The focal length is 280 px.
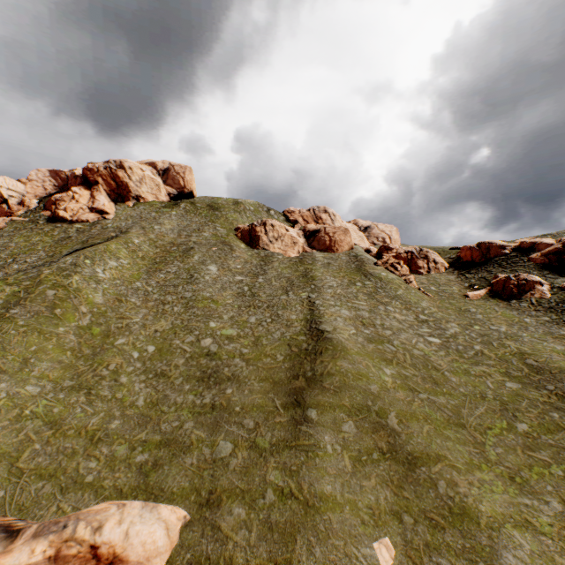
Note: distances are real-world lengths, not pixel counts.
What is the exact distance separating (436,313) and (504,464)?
832 inches

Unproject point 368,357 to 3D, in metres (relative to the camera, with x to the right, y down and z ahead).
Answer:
(8.12, 7.12, 26.66)

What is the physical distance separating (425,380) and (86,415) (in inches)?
1102

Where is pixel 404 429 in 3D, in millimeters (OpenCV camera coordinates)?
(8568, 10301, 19797)

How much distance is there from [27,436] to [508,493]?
3062 cm

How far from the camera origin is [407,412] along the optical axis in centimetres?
2108

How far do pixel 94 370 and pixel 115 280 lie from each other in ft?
53.4

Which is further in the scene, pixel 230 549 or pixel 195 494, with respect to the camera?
pixel 195 494

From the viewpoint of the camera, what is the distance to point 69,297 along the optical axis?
32625mm

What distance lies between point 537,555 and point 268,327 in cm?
2506

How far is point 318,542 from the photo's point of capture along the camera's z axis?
45.5ft

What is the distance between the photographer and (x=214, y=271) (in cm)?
4541

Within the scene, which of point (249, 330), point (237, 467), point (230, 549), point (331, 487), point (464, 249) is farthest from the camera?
point (464, 249)

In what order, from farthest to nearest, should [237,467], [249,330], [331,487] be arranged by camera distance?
[249,330] > [237,467] > [331,487]

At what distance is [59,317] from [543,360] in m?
48.5

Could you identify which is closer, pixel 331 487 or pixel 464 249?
pixel 331 487

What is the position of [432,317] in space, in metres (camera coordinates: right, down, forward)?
(18.80, 4.38, 35.50)

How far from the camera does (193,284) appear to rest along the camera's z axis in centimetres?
4091

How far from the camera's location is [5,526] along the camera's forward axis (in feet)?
45.6

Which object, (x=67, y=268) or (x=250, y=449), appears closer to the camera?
(x=250, y=449)

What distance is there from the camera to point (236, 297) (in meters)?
39.4

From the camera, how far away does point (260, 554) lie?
44.5 ft

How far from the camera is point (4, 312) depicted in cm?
2862
